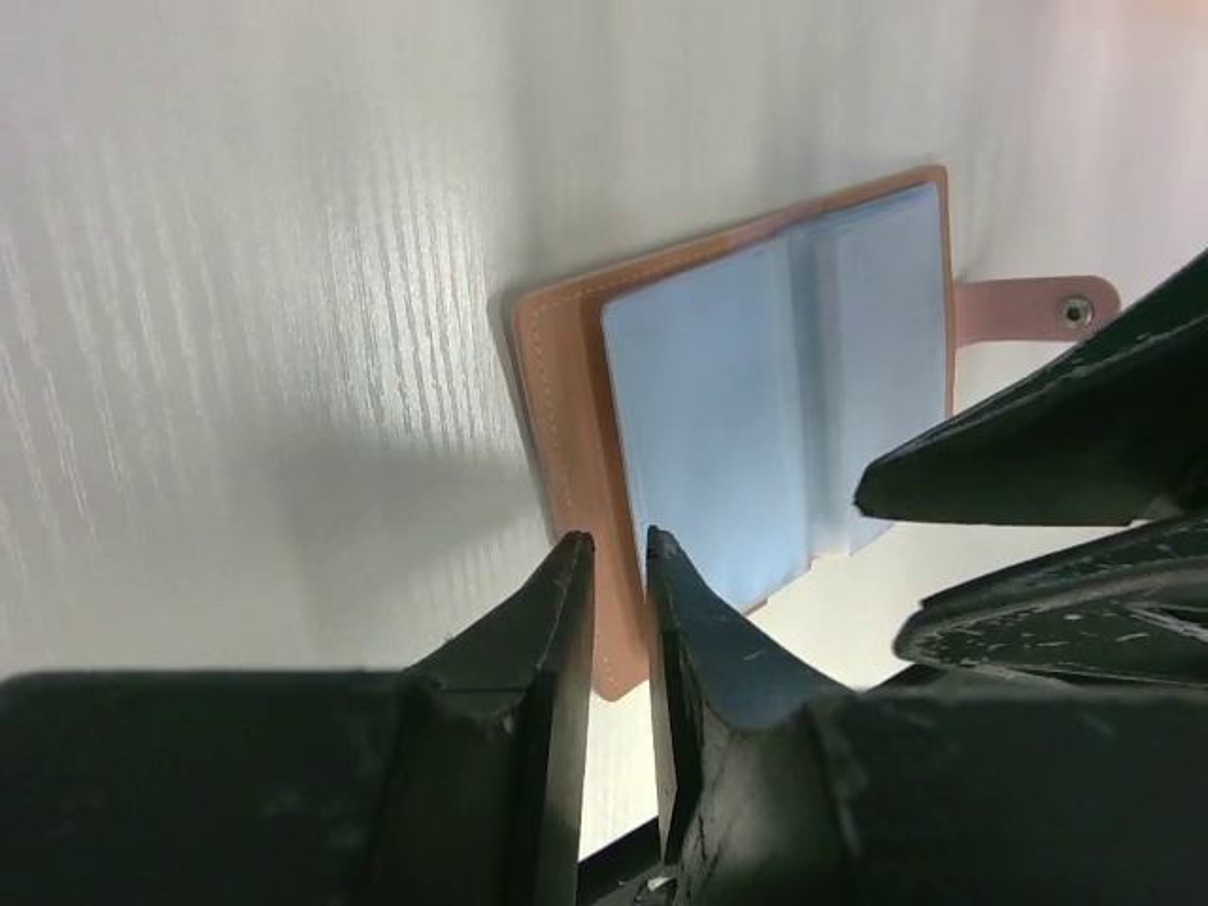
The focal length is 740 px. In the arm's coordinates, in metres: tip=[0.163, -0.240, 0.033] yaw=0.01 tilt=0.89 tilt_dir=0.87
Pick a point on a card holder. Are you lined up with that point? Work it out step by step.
Card holder: at (755, 406)
Where the gripper would land, going straight down: (571, 528)
Gap right in the picture ≈ 0.054 m
Gap up in the picture ≈ 0.021 m
Picture right, in the arm's axes = (cos(yaw), sin(yaw)) = (cos(0.01), sin(0.01)) = (1.000, 0.010)
Picture up, in the arm's axes = (-sin(yaw), cos(yaw)) = (-0.010, 1.000)
Move = gap right × picture right + gap up × picture up = 0.054 × (1.000, 0.010) + 0.021 × (-0.010, 1.000) = (0.054, 0.022) m
New position = tip + move = (0.163, -0.240) + (0.054, 0.022) = (0.217, -0.218) m
Length of the move = √(0.054² + 0.022²) = 0.058 m
Lined up (within 0.02 m)? 0.058 ≥ 0.02, so no
